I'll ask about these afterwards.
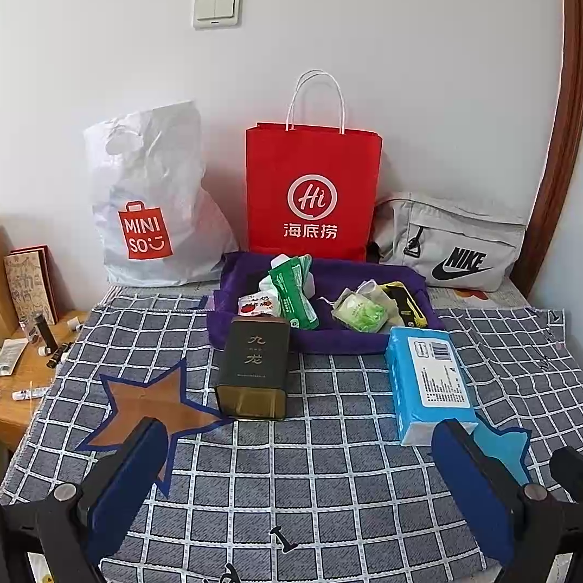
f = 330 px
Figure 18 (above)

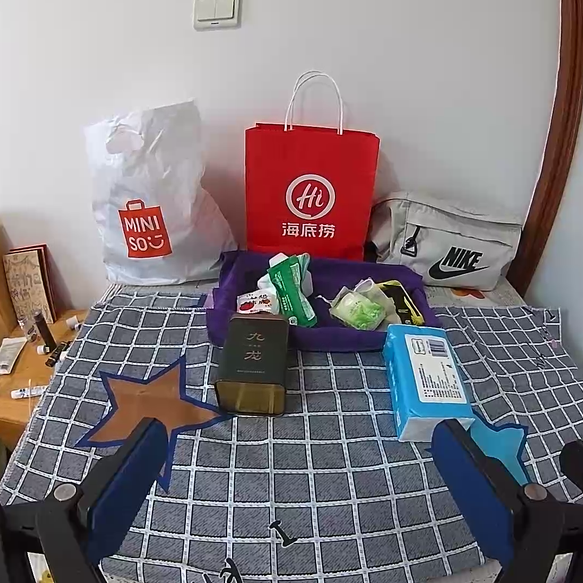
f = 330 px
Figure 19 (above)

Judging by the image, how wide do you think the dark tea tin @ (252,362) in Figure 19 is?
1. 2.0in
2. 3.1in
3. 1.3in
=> 2
